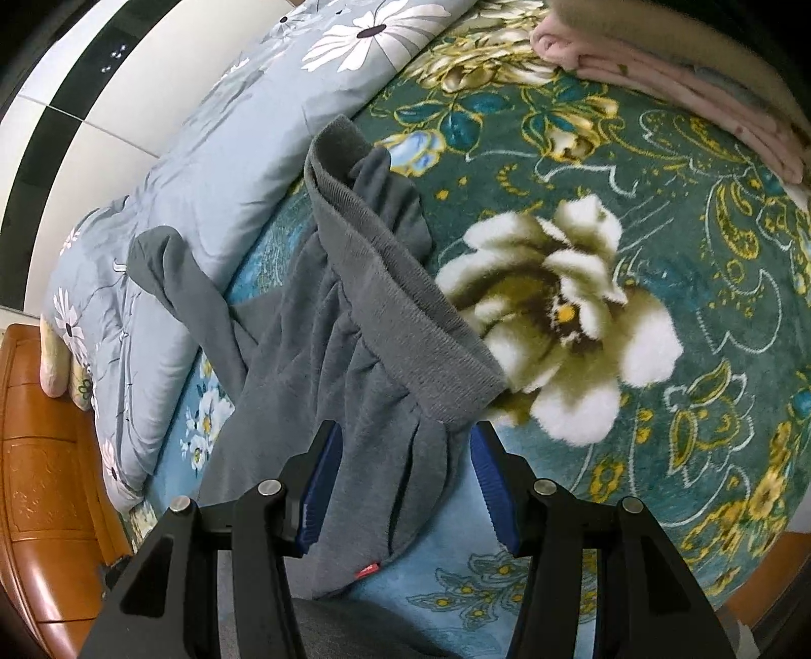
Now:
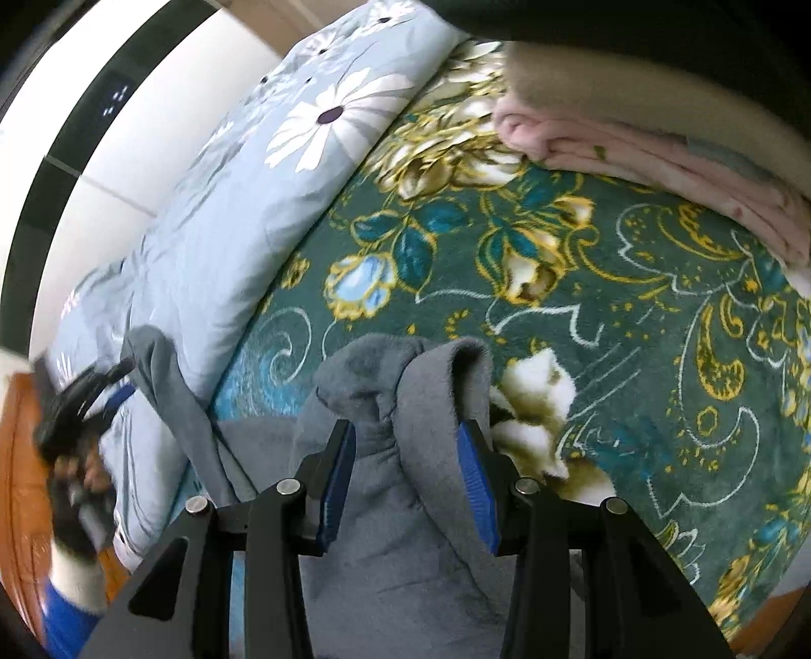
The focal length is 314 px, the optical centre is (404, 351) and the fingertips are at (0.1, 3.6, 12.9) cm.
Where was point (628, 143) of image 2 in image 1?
[647, 64]
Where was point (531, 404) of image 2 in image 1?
[584, 235]
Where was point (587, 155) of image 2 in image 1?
[612, 70]
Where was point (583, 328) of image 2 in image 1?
[621, 182]
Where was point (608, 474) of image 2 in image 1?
[662, 301]
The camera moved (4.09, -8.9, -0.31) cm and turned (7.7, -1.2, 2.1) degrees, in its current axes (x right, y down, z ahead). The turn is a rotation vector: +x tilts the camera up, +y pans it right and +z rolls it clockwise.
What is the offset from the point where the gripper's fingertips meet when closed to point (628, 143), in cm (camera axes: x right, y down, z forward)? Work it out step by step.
Same point in image 1: (647, 64)
Lens distortion: too large to triangulate
Depth ≈ 14.1 cm
Right of the camera ≈ 16.0 cm
Down from the camera ≈ -14.8 cm
From the fingertips = (right, down, depth) − fingertips = (16.0, -14.8, 14.1) − (0.1, 3.6, 12.9) = (15.9, -18.4, 1.2) cm
If I closed now, would that point be between the fingertips? no
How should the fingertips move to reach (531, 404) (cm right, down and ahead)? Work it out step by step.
Same point in image 1: (584, 235)
Lens distortion: too large to triangulate
Depth ≈ 18.0 cm
Right of the camera ≈ 7.8 cm
Down from the camera ≈ 3.3 cm
From the fingertips = (right, down, depth) − fingertips = (7.8, 3.3, 18.0) − (0.1, 3.6, 12.9) = (7.7, -0.3, 5.1) cm
If I closed now, would that point be between the fingertips? no
